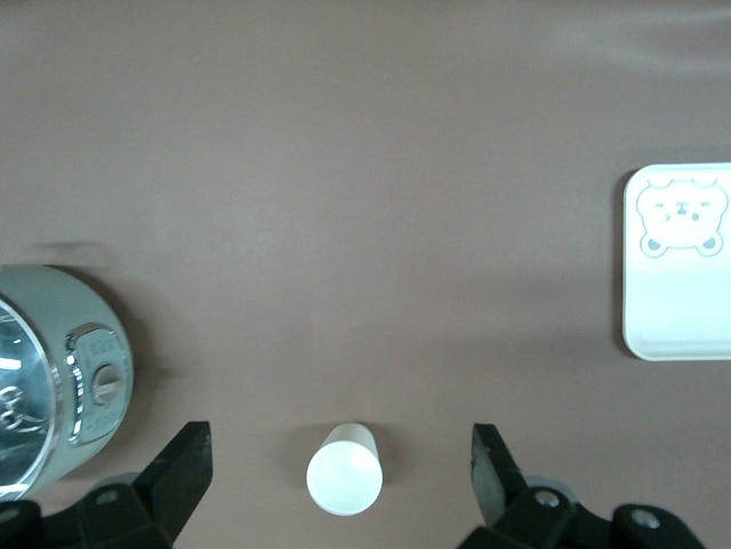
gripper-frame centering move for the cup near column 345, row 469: left by 1.4cm and down by 15.2cm
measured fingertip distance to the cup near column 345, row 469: 30.7cm
